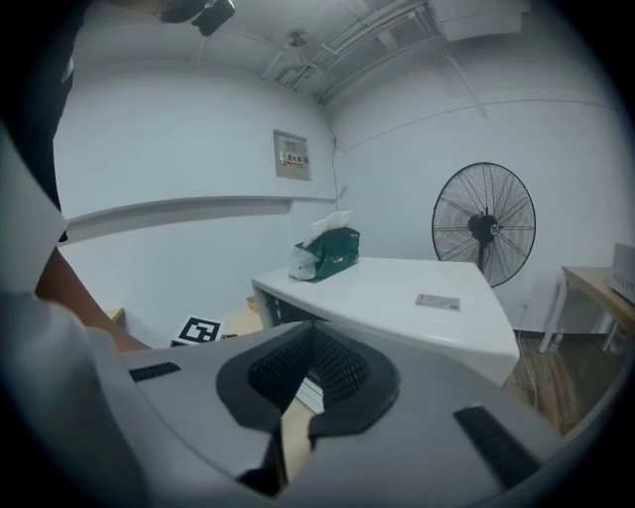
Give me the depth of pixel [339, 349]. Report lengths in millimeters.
77 millimeters or so.

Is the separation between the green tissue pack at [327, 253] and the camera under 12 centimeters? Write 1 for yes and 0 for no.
0

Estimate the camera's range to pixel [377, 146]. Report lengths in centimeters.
142.6 centimeters, roughly.

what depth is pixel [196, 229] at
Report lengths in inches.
Pixel [196, 229] sits about 42.4 inches away.

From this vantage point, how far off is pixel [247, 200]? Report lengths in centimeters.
It's 134.9 centimeters away.

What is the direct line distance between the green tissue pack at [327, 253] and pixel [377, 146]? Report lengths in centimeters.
Roughly 179.5 centimeters in a straight line.

